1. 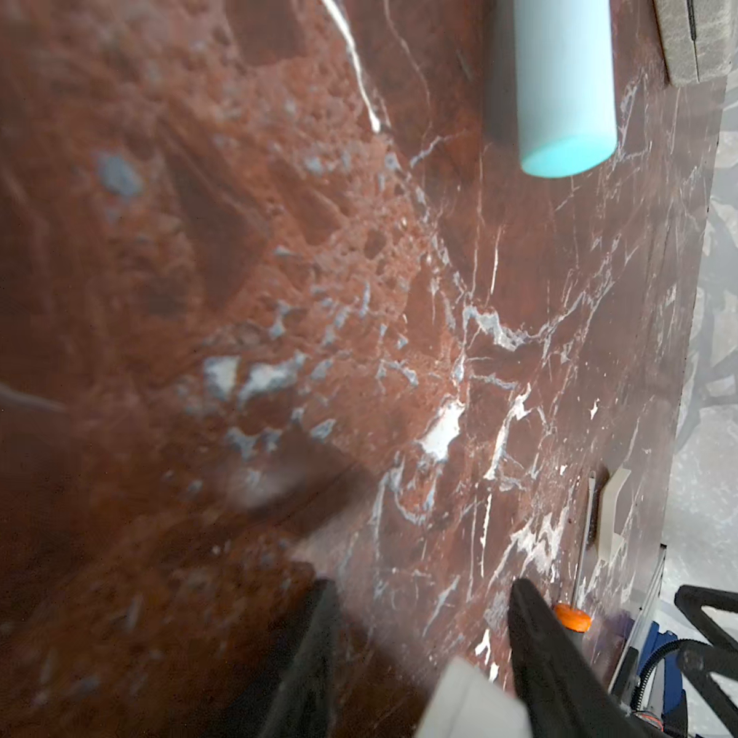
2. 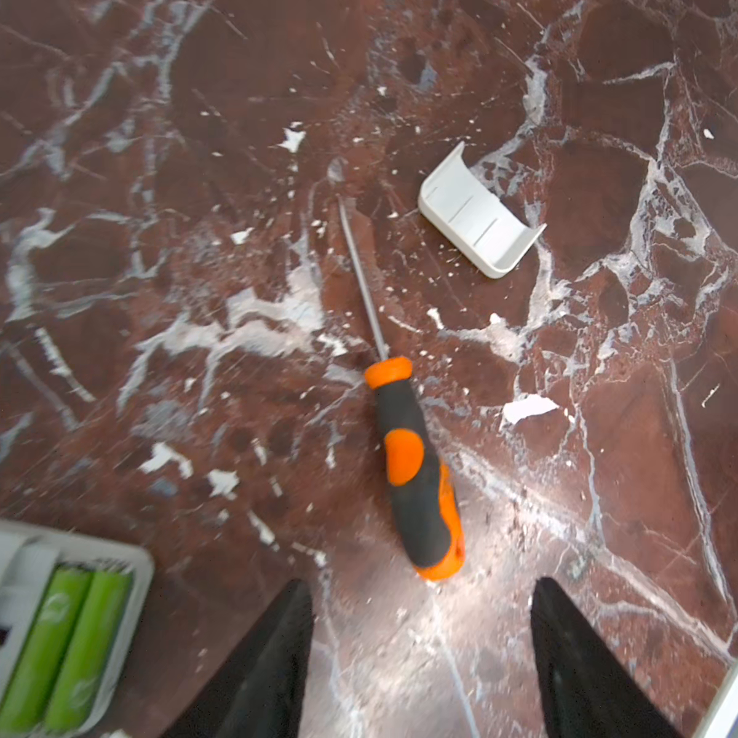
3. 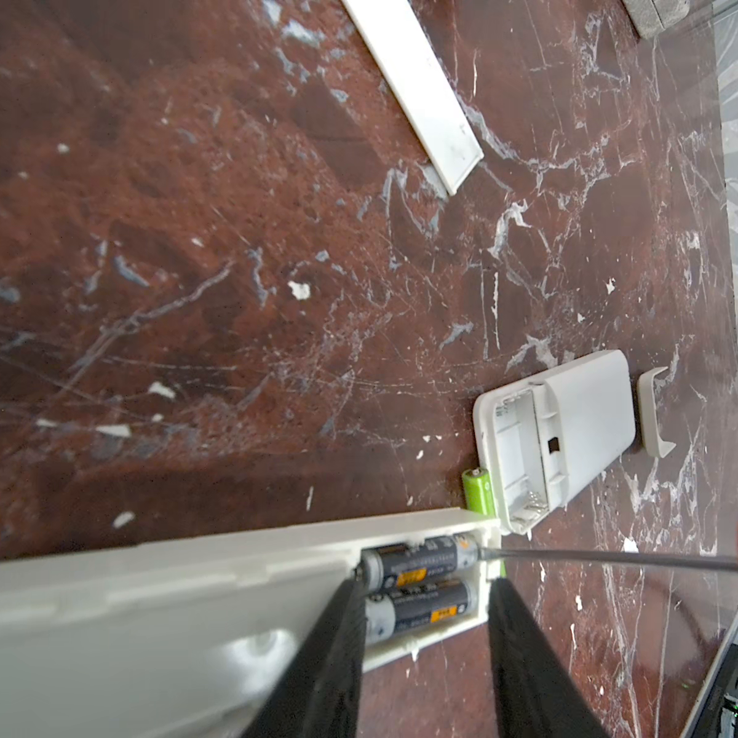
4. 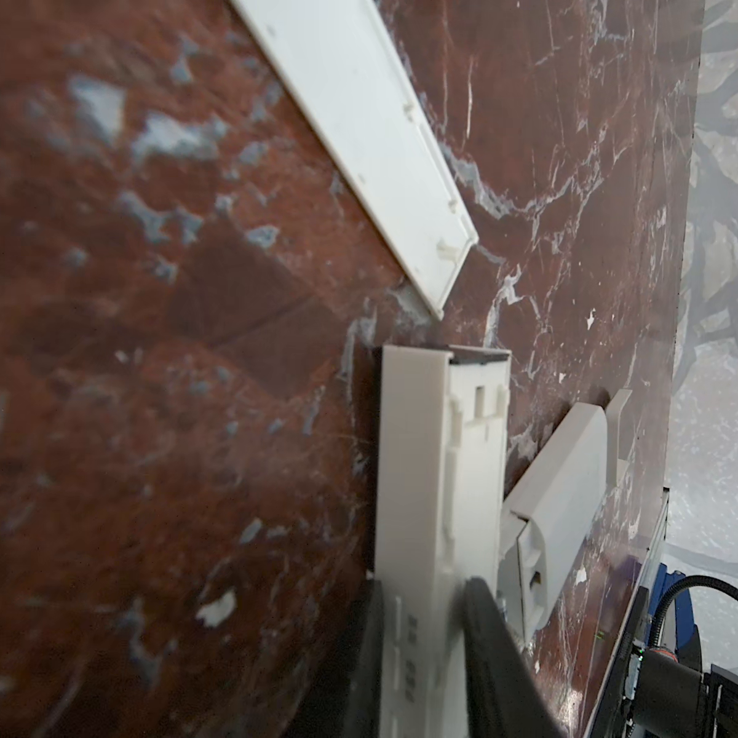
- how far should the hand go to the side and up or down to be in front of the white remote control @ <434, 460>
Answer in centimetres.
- Right: 0.3 centimetres, up: 3.4 centimetres.
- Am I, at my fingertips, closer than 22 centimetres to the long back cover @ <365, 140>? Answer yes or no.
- Yes.
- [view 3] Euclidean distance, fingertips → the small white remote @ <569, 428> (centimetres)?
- 11.3 centimetres.
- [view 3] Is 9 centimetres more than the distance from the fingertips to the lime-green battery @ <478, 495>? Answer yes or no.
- Yes.
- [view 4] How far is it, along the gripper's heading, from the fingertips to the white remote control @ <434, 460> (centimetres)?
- 0.6 centimetres.
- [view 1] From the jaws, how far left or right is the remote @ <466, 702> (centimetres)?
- Right: 1.0 centimetres.
